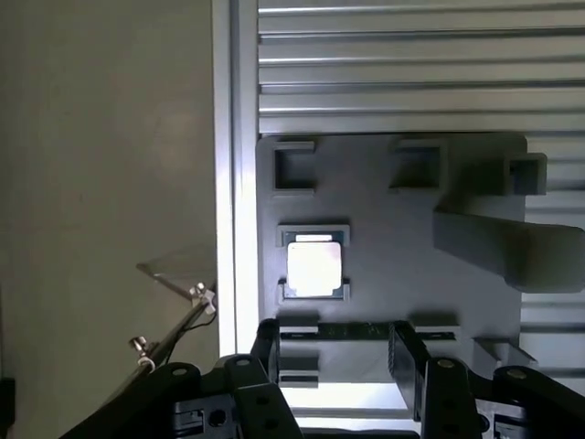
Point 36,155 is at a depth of 1132 mm.
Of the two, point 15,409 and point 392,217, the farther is point 15,409.
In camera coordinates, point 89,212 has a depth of 1132 mm.
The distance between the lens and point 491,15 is 280 mm.
